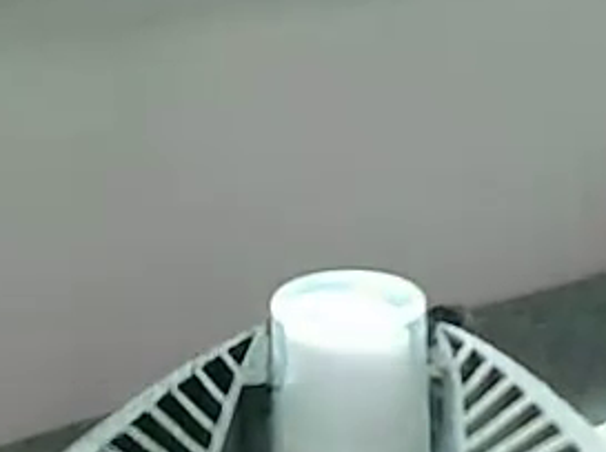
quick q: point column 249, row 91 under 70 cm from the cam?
Yes.
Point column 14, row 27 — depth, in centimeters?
Maybe 42.0 cm.
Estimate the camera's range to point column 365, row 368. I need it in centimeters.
About 12.8 cm from the camera.
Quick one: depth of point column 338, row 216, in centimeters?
52.9 cm or so.
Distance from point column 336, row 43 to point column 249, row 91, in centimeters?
4.9 cm
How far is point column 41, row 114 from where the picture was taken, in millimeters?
It's 441 mm away.
